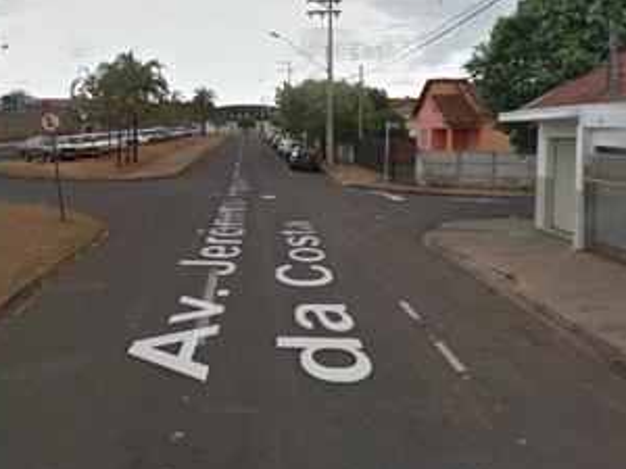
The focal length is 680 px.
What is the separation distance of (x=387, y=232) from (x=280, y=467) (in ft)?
40.7

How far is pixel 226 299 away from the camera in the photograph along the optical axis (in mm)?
9144

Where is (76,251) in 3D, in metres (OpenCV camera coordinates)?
(-4.45, 0.31, 12.68)

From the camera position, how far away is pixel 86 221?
16.1 m

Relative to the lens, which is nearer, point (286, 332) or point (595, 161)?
point (286, 332)

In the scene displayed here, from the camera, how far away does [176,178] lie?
30.9 m

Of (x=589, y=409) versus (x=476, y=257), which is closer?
(x=589, y=409)

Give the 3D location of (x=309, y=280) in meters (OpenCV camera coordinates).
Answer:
(-0.05, 0.70, 10.51)

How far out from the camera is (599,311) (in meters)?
9.02

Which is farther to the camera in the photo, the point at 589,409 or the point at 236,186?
the point at 236,186

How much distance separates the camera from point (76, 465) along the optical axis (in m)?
4.50

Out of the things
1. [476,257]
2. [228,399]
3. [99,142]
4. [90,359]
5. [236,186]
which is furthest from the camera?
[99,142]

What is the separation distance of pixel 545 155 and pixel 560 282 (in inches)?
265

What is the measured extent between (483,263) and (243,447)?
878 centimetres

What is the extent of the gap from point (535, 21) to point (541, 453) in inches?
737

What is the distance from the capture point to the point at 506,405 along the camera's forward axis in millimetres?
5790

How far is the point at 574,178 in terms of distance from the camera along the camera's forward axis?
49.9 ft

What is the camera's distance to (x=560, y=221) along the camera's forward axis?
53.5ft

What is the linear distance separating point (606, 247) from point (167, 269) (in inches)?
326

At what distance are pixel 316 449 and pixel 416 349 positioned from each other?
106 inches

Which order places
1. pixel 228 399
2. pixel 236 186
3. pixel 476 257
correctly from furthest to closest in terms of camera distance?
1. pixel 236 186
2. pixel 476 257
3. pixel 228 399

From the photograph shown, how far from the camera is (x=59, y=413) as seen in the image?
211 inches

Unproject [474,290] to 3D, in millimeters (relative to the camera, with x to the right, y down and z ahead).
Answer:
(2505, 867, 10628)
